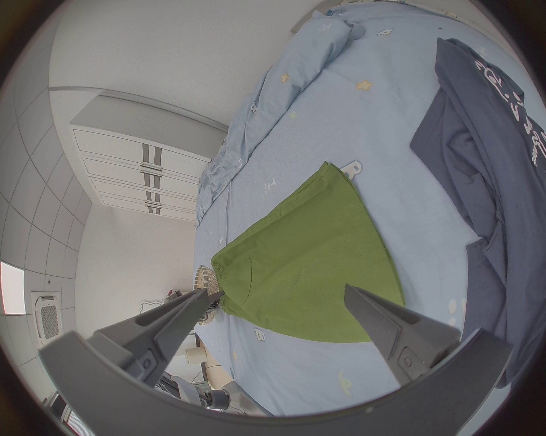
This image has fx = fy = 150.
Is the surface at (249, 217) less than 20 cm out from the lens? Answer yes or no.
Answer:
No.
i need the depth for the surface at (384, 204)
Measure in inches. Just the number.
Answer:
6.8
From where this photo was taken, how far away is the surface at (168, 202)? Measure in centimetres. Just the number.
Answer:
178.6
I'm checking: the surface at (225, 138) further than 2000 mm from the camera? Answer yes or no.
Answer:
No.
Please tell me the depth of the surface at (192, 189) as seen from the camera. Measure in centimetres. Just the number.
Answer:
162.6
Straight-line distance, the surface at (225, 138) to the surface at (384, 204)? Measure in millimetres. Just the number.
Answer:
1106
